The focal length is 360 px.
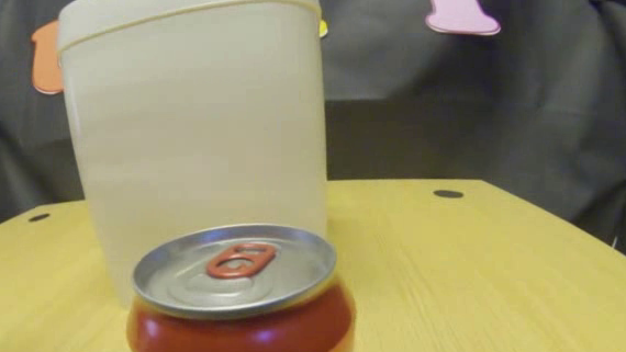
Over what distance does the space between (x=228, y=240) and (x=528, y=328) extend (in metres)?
0.218

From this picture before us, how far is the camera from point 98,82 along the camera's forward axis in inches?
7.97

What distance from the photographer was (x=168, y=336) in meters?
0.067

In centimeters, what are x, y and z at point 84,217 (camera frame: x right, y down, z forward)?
(-44.6, 6.8, 58.1)

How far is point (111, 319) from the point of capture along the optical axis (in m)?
0.222

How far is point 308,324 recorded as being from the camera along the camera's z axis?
73mm

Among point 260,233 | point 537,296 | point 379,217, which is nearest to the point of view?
point 260,233

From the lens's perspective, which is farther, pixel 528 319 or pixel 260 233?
pixel 528 319

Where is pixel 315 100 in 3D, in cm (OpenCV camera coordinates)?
(0.3, -6.0, 23.9)

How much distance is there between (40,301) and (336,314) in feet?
1.097

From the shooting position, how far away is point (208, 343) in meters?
0.065

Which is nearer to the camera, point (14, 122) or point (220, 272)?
point (220, 272)

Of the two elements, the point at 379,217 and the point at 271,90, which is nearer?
the point at 271,90

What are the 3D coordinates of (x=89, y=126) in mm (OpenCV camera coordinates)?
(-151, -49, 209)

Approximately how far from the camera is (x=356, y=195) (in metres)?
0.595

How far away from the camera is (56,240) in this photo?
0.448m

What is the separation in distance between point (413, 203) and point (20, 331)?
53.5 centimetres

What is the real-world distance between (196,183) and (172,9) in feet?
0.458

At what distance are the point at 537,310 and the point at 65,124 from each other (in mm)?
1026

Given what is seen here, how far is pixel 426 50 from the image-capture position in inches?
26.89

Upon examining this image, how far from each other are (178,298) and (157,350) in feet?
0.052

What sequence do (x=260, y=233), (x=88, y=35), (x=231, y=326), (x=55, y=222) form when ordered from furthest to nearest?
(x=55, y=222) → (x=88, y=35) → (x=260, y=233) → (x=231, y=326)

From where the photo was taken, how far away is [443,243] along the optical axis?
358 mm
